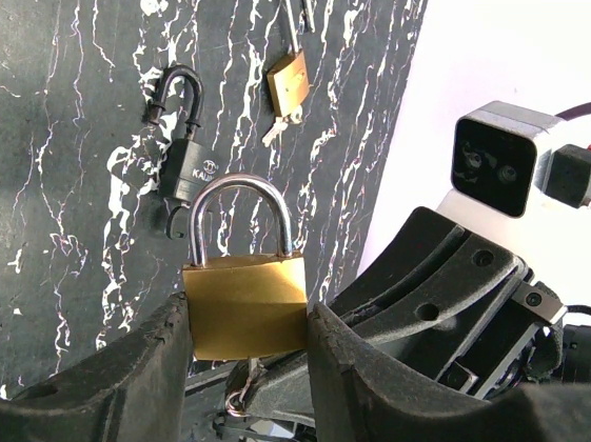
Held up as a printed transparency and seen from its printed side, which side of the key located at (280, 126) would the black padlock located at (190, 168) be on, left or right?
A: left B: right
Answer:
A
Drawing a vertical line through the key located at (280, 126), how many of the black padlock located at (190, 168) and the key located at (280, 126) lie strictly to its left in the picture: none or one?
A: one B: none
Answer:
A
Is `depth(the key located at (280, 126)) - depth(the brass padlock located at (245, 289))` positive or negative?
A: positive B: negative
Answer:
A
